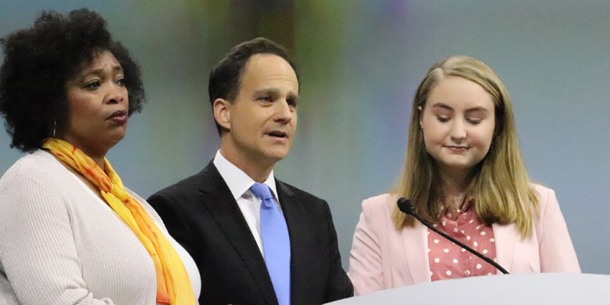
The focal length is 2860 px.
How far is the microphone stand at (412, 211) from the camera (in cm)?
478.7
